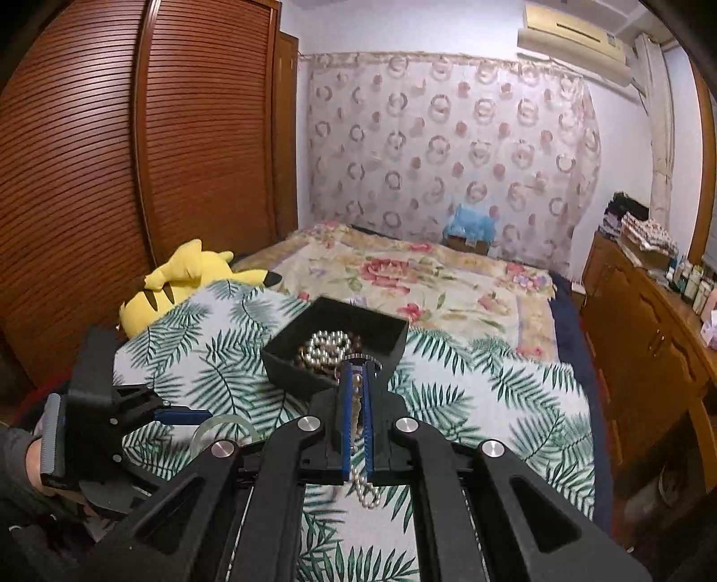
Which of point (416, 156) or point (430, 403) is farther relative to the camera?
point (416, 156)

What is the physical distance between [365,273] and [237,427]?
0.972m

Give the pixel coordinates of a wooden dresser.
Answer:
(649, 321)

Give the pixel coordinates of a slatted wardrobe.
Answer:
(111, 180)

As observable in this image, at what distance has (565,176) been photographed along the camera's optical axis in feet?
4.468

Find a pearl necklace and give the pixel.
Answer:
(356, 402)

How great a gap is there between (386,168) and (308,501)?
7.042 ft

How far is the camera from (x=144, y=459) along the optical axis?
200mm

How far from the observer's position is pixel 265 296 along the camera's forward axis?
479 millimetres

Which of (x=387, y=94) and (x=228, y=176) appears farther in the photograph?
(x=387, y=94)

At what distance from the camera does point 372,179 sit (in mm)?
2044

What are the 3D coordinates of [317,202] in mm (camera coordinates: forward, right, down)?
(2356, -359, -900)

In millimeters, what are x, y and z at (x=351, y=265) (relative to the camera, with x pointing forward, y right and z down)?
(1252, -27, -166)

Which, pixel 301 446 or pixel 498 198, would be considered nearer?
pixel 301 446

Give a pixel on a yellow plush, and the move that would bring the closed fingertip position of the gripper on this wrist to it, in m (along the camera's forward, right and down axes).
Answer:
(188,277), offset (0.553, -0.481, -0.108)

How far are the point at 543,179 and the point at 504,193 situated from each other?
329 mm

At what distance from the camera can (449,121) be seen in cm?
158.1

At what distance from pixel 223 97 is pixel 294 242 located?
2.678 feet

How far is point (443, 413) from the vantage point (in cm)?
28.2

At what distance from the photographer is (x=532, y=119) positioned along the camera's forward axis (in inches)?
50.99

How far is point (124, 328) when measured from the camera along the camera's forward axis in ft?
1.893

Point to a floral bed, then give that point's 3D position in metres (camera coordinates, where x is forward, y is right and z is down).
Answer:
(402, 277), at (1.160, 0.193, -0.106)
